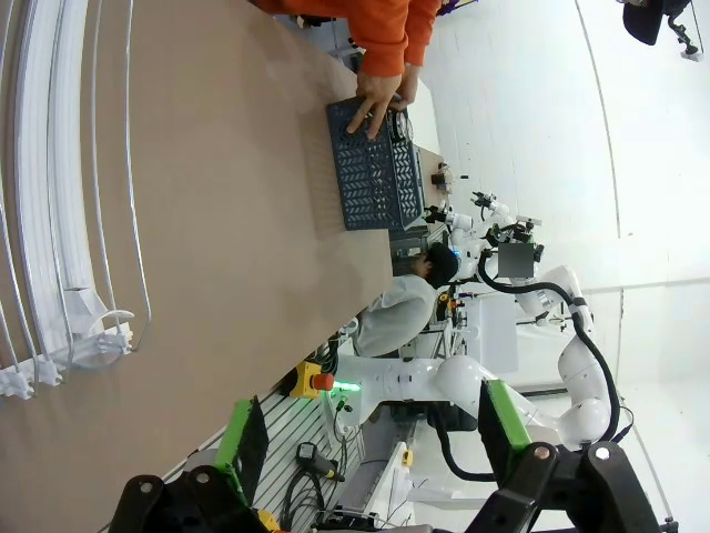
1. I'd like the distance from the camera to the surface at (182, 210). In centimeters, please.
41 cm, roughly.
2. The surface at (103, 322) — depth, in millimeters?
306 mm or so.
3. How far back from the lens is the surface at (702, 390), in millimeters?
It's 3519 mm away.
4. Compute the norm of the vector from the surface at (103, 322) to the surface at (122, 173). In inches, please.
~6 in
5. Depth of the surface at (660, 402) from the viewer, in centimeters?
It's about 367 cm away.
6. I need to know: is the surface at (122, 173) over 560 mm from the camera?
no
